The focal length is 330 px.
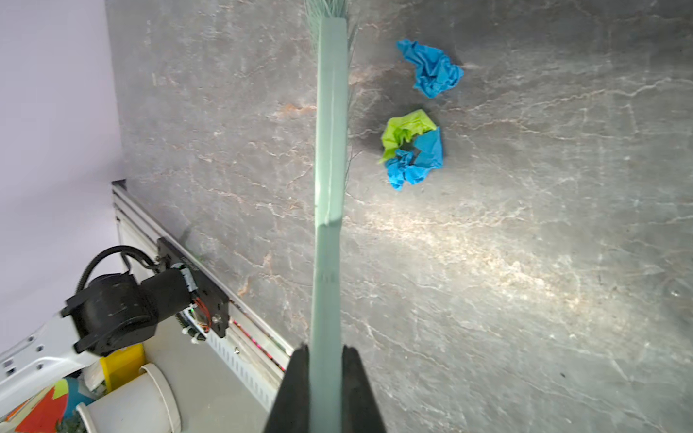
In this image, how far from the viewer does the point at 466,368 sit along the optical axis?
25.1 centimetres

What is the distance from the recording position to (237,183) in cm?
36.6

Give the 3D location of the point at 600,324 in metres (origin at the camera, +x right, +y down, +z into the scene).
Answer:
(0.134, 0.053, 0.192)

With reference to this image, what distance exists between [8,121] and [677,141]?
796mm

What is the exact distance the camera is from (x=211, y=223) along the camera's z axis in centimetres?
43.0

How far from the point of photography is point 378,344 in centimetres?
29.8

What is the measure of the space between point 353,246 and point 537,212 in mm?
139

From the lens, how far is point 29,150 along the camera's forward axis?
1.734 ft

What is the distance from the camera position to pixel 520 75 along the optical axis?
17.7 cm

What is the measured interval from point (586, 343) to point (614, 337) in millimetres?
14

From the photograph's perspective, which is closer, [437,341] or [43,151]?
[437,341]

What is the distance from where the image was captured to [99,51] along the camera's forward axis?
0.542 m

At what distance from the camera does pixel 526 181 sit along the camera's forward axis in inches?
7.52

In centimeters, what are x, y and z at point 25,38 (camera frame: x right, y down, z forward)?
(-52.0, -27.0, 46.4)

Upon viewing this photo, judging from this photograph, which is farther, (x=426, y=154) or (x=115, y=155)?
(x=115, y=155)

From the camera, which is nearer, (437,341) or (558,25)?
(558,25)

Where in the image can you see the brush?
(330,103)

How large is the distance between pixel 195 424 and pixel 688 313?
2.477 ft
